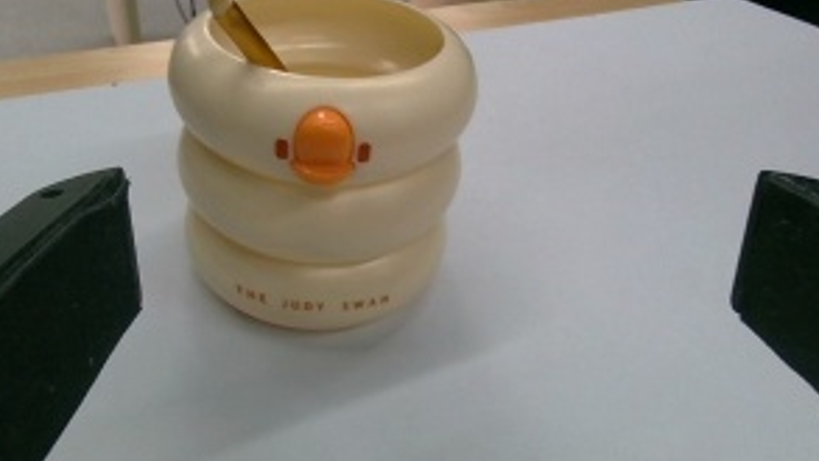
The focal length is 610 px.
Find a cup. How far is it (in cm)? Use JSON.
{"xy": [322, 155], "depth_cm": 16.7}
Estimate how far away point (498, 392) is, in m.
0.208
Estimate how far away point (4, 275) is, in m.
0.064
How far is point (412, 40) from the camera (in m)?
0.228
